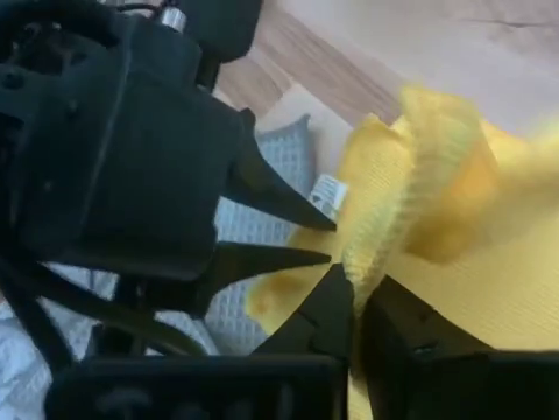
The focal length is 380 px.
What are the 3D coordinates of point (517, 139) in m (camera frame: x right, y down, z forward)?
(0.116, -0.034, 0.173)

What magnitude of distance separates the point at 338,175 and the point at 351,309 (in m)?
0.144

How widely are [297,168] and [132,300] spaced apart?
13.0 centimetres

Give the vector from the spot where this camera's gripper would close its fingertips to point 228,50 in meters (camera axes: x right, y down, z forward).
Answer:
(-0.039, -0.079, 0.038)

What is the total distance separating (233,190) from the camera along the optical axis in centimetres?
16.4

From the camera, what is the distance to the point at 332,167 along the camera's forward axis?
22.7 centimetres

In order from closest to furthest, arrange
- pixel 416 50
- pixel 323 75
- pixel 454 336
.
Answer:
pixel 454 336, pixel 416 50, pixel 323 75

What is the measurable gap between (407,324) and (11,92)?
0.109 m

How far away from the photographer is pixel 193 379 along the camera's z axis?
36 mm

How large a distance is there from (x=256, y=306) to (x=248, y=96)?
156mm

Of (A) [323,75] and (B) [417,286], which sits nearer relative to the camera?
(B) [417,286]

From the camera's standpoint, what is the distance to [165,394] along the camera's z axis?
36 millimetres

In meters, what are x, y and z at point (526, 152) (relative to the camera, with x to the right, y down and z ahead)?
(0.116, -0.027, 0.166)

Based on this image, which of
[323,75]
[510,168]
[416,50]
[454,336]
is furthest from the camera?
[323,75]

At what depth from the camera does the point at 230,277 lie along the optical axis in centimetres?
15.6

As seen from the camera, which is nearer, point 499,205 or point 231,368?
point 231,368

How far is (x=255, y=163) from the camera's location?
0.163m

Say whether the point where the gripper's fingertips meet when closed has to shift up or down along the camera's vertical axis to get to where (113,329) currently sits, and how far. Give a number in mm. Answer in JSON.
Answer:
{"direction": "down", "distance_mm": 21}

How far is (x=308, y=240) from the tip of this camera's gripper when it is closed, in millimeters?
99

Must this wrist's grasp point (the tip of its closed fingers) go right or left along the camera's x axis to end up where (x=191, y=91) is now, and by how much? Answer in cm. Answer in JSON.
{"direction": "left", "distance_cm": 4.2}

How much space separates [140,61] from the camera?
0.271 ft

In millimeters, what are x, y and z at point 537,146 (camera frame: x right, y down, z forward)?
(120, -30, 165)

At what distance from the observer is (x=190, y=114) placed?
96 millimetres

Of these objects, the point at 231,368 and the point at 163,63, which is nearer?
the point at 231,368

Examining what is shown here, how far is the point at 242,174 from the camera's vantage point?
15.8cm

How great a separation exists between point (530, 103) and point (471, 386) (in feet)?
0.631
